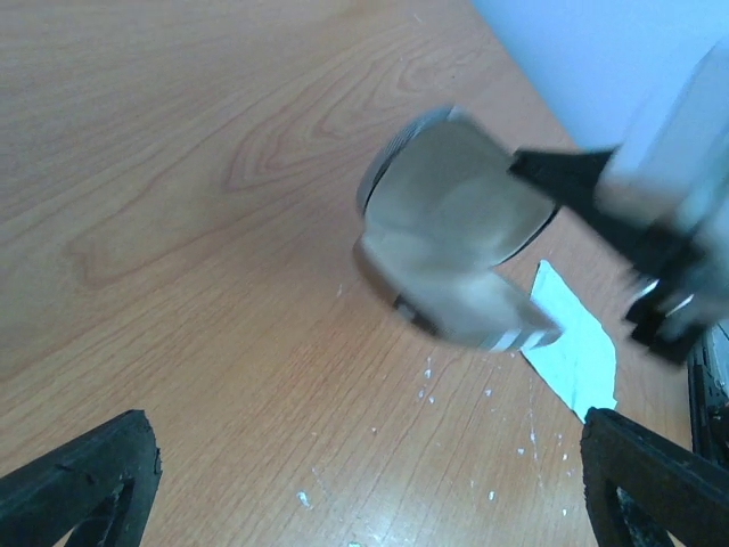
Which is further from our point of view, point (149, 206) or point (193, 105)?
point (193, 105)

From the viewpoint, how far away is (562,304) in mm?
445

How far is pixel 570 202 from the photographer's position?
183mm

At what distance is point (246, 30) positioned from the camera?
1.036 ft

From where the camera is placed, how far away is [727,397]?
607 millimetres

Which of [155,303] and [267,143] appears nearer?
[155,303]

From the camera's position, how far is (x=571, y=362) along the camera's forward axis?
16.08 inches

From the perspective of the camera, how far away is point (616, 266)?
588mm

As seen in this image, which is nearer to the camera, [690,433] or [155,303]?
[155,303]

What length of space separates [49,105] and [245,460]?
0.187 metres

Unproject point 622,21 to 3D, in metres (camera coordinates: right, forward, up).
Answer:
(0.375, 0.631, 0.363)

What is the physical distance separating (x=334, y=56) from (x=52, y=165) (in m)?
0.250

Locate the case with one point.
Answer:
[456, 228]

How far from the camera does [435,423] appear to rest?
275 mm

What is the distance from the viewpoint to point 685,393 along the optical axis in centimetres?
55.8

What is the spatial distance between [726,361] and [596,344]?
17.00 inches

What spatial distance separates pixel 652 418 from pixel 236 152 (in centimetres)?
48.9

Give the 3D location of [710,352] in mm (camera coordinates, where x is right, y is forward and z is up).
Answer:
(538, 678, -120)
